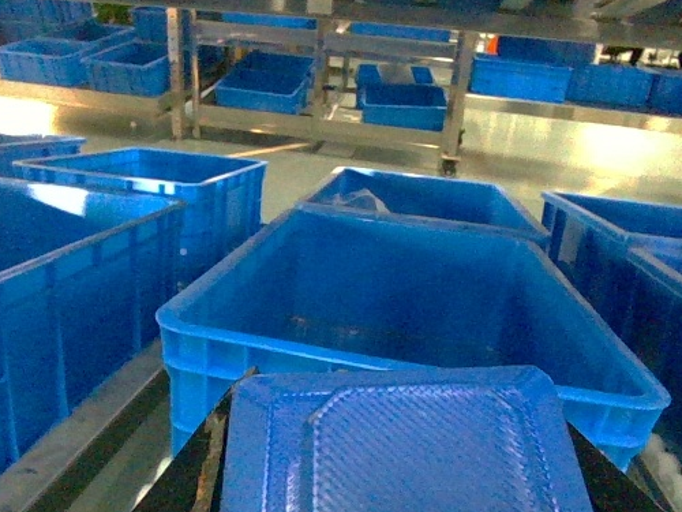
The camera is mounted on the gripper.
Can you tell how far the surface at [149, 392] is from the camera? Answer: 543 mm.
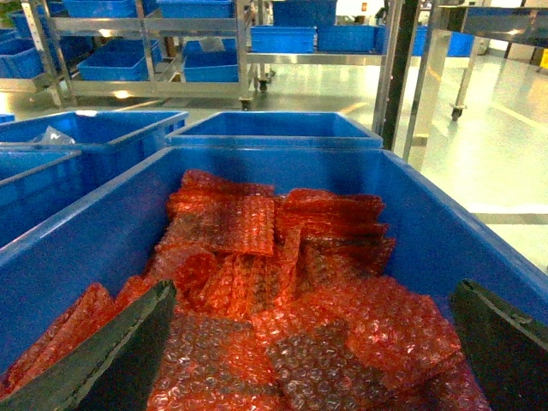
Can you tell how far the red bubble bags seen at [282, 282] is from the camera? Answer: 340 mm.
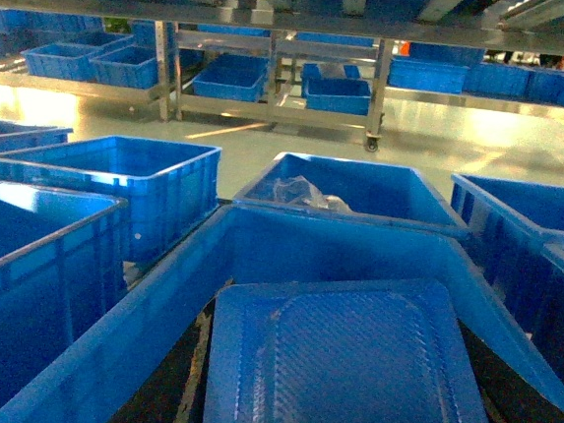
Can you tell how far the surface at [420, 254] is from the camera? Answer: 549 mm.
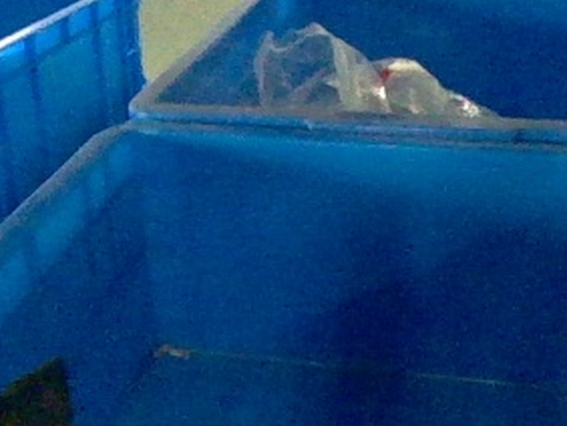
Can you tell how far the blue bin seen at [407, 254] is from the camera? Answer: 484 mm.
